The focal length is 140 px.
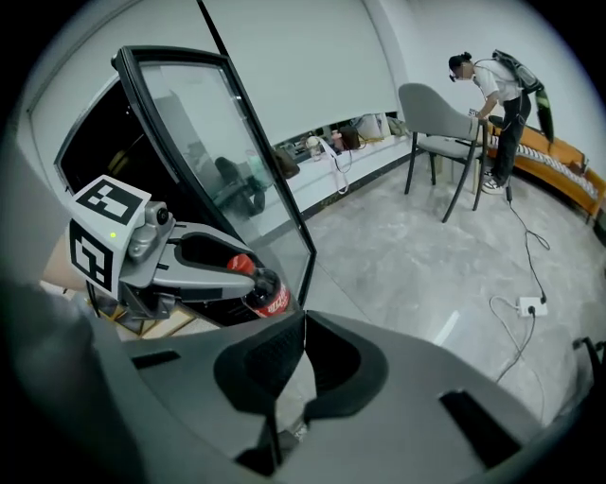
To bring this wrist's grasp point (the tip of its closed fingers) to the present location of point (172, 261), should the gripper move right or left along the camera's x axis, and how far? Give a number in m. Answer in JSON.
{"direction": "left", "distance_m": 0.119}

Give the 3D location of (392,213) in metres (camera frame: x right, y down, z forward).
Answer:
(0.639, -0.204, 0.951)

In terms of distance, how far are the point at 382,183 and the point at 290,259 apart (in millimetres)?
1231

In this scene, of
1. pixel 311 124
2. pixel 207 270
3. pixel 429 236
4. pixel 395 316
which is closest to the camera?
pixel 207 270

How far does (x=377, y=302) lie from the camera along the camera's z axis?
58.2cm

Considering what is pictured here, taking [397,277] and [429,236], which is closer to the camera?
[397,277]

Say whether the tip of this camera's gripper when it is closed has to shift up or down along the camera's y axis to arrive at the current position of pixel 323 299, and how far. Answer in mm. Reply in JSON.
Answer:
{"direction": "down", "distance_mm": 239}

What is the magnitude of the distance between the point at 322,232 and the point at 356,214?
0.308 metres

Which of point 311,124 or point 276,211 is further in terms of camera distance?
point 311,124

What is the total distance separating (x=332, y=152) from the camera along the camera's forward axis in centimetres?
102.8

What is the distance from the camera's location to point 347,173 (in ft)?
3.801

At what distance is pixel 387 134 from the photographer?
1.157 meters

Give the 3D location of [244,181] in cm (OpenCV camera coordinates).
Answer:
(-20.0, -19.5, 43.3)

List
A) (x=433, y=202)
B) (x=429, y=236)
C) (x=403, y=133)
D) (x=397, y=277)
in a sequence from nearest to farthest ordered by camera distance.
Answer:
(x=397, y=277) → (x=429, y=236) → (x=433, y=202) → (x=403, y=133)

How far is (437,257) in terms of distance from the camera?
0.600m

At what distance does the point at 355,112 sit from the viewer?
1.101 metres

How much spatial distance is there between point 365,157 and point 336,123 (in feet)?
1.514

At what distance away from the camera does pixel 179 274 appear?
0.103 metres

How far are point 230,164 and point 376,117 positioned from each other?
142.0 centimetres

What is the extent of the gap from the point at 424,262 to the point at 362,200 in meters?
0.739

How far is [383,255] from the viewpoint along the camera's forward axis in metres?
0.741

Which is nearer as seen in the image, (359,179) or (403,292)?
(403,292)

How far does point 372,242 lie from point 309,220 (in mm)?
571

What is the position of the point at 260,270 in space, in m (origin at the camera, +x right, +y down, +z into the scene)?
(-0.055, 0.037, 0.170)

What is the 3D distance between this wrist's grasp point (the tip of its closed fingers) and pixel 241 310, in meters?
0.665

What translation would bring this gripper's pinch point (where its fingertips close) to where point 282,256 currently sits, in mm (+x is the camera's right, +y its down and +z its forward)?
(-94, 17, 518)

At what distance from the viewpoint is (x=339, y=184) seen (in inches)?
47.36
